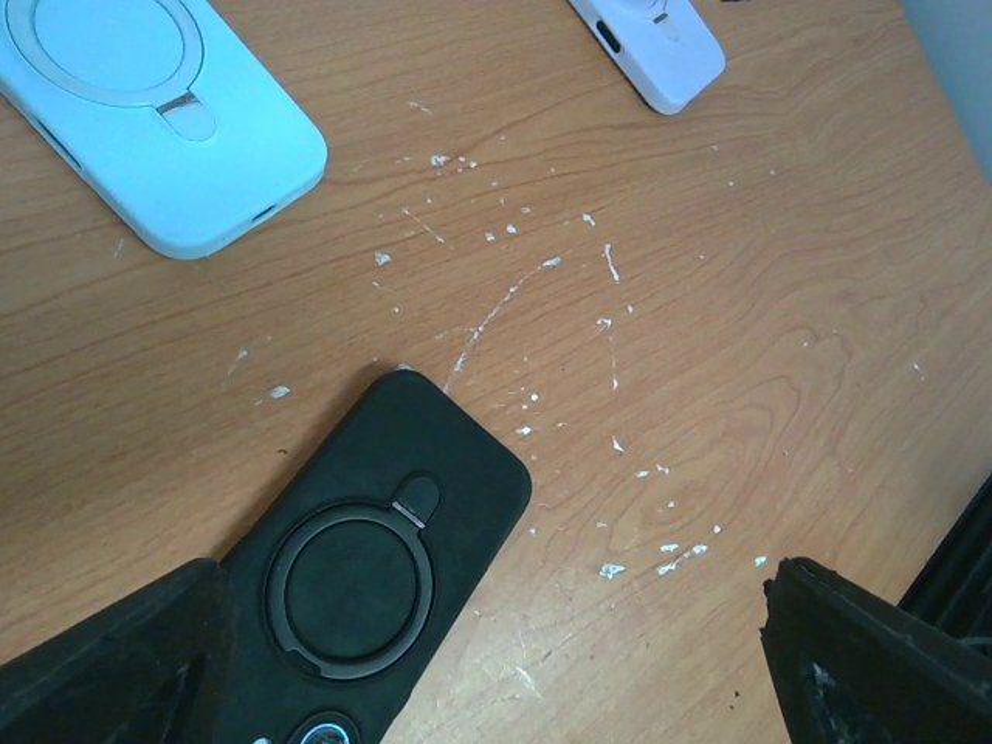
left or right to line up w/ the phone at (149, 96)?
Left.
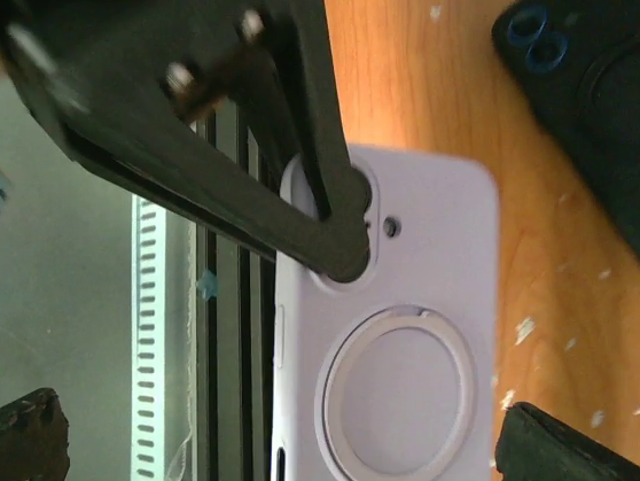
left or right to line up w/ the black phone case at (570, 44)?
Right.
